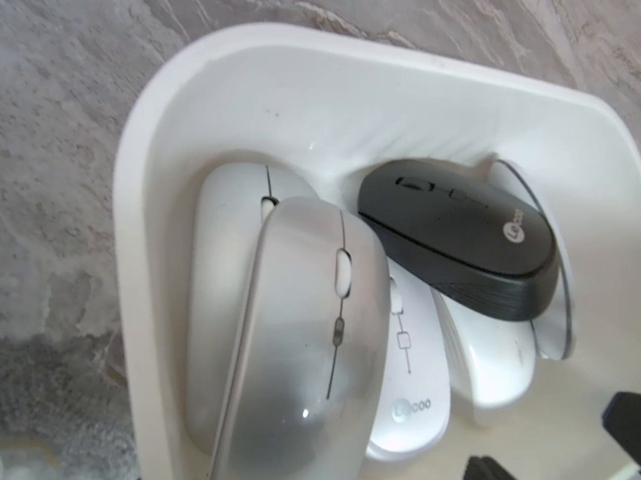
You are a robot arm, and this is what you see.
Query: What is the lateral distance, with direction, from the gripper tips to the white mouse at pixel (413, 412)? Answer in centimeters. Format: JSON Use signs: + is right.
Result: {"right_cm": 3.6}
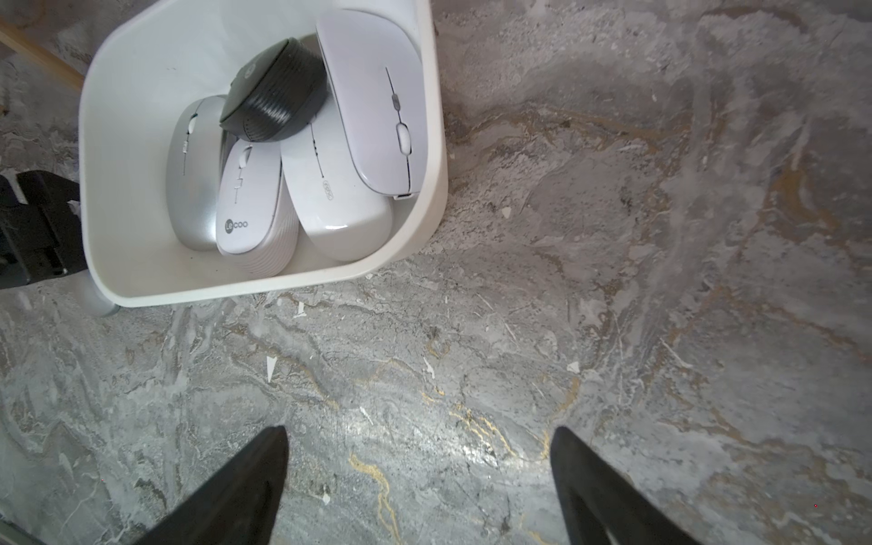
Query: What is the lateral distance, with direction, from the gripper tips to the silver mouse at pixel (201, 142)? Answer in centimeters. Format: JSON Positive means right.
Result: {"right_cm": -16.7}
